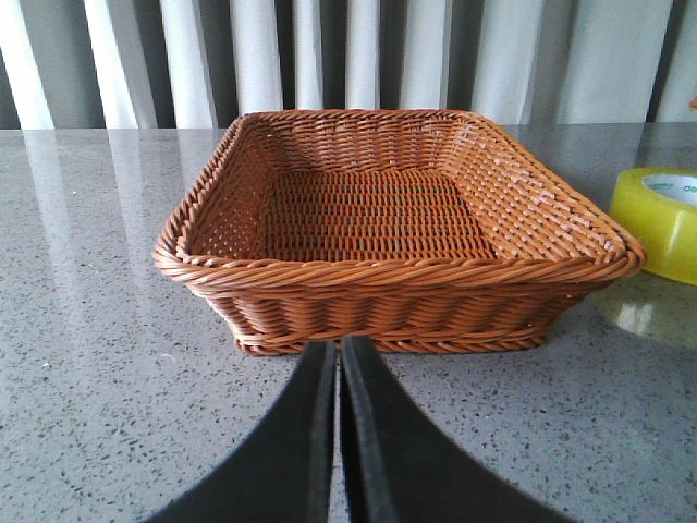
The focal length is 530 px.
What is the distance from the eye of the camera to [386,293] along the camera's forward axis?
250 millimetres

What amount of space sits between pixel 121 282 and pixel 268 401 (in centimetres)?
16.2

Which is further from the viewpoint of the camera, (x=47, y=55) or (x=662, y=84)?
(x=662, y=84)

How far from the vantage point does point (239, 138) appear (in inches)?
18.43

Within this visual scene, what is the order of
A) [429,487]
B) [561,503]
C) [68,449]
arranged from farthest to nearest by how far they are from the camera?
[68,449]
[561,503]
[429,487]

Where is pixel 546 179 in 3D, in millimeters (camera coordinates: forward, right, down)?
(366, 135, -40)

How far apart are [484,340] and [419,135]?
0.295m

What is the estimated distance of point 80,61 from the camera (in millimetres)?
719

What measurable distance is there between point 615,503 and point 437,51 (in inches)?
24.36

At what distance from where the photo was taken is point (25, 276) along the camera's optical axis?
0.374 metres

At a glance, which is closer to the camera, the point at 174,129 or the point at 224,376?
the point at 224,376

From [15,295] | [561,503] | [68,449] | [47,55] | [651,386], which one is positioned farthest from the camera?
[47,55]

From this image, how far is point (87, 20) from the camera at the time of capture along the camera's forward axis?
68.0 centimetres

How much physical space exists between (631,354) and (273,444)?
0.924 ft

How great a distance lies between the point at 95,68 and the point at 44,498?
0.658 meters

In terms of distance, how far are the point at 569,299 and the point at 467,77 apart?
22.53 inches

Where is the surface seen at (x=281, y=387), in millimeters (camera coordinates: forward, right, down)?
(272, -34, 76)

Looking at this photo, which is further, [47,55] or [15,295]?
[47,55]

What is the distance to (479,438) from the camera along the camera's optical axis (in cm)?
24.4

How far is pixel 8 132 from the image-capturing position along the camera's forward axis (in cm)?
72.4

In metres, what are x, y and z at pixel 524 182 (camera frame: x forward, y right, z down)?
(0.387, 0.127, -0.040)

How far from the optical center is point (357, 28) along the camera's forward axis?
70.5 cm

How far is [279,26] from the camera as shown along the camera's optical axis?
2.336 feet
